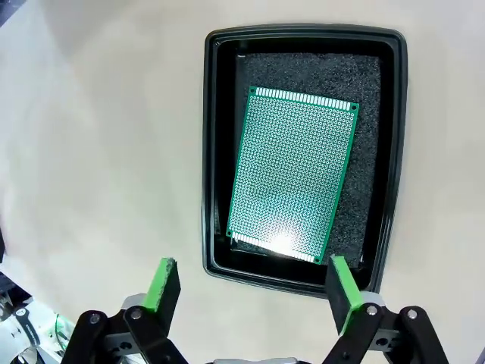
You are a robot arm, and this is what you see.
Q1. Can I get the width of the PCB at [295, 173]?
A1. 7.9 cm

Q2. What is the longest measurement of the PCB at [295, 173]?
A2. 12.2 cm

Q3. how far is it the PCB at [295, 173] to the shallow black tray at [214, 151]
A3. 6.1 cm

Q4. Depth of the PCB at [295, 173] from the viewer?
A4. 19.6 cm

